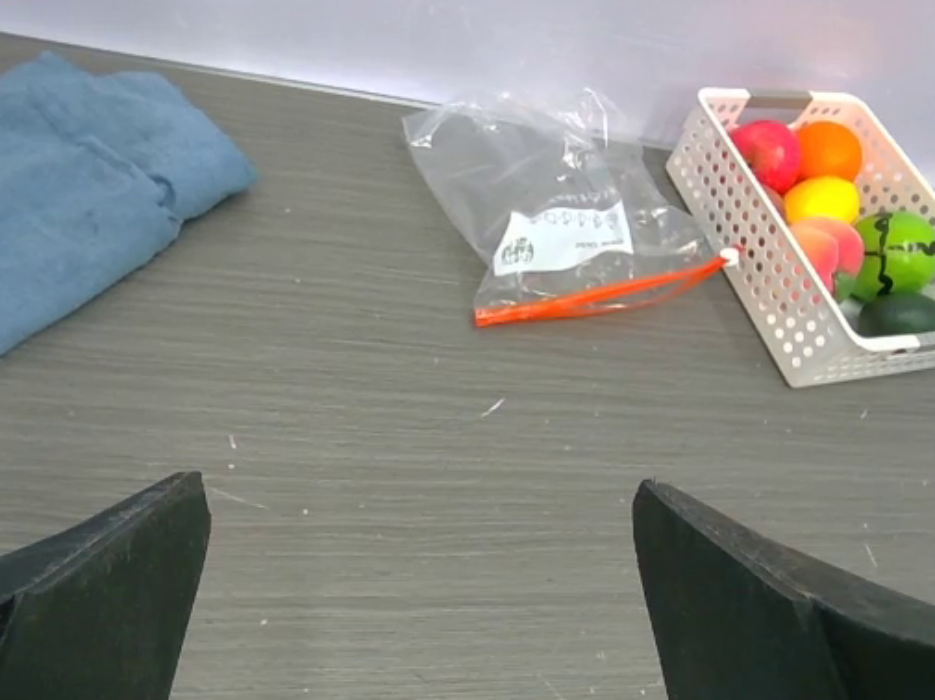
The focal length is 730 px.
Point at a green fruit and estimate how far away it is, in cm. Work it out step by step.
Location: (900, 239)
Opposite edges: (897, 212), (897, 291)
Span in pixels = 291 − 212 = 79 px
Real span ≈ 7.1 cm
Distance = focal length × real span ÷ span in pixels = 730 × 7.1 ÷ 79 = 65.6 cm
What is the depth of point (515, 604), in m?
0.461
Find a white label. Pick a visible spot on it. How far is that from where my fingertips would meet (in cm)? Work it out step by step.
Where the fingertips would meet: at (419, 491), depth ≈ 14.9 cm
White label: at (554, 239), depth ≈ 56.9 cm
Forward = object depth − fingertip depth = 56.9 − 14.9 = 42.0 cm
Right of the fingertips ≈ 10.0 cm
Down from the fingertips ≈ -15.0 cm
Straight-line distance = √(forward² + right² + down²) = √(42.0² + 10.0² + (-15.0)²) = 45.7 cm
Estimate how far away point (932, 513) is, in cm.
58.4
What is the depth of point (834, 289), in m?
0.631
